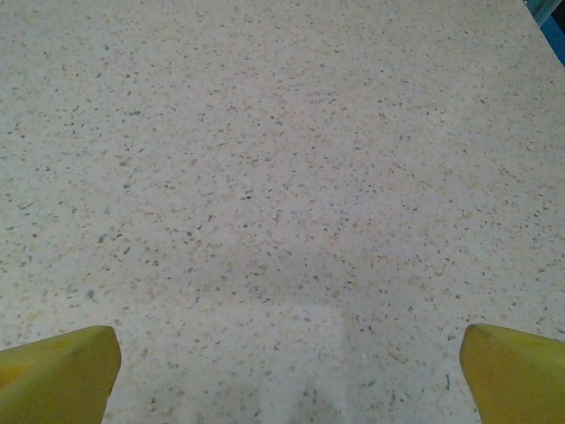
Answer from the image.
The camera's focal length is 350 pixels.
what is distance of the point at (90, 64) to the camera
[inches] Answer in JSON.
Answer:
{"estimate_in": 10.1}
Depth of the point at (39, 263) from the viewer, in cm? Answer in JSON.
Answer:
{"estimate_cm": 18.0}
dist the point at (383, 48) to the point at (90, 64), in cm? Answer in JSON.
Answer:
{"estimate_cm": 25.1}
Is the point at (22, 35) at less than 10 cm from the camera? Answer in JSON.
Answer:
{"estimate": false}
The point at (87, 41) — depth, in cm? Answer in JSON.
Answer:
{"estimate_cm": 26.8}
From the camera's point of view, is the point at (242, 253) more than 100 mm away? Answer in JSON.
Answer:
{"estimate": true}
